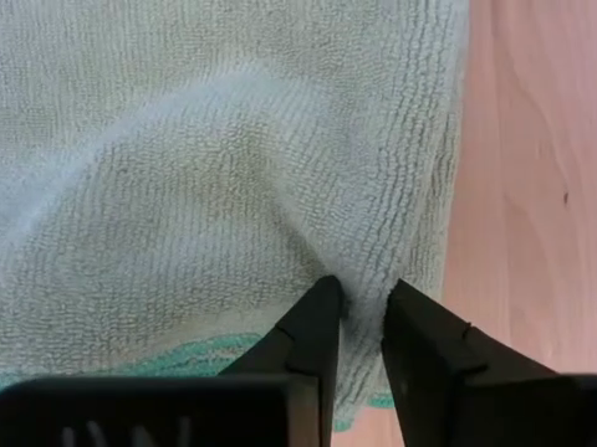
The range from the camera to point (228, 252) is 11.8 cm.
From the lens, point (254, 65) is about 11.7 cm away.
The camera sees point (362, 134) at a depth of 10.7 cm.
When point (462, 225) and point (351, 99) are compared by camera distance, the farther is point (462, 225).
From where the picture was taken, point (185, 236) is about 12.0 cm away.
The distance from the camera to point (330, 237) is 10.7 cm.
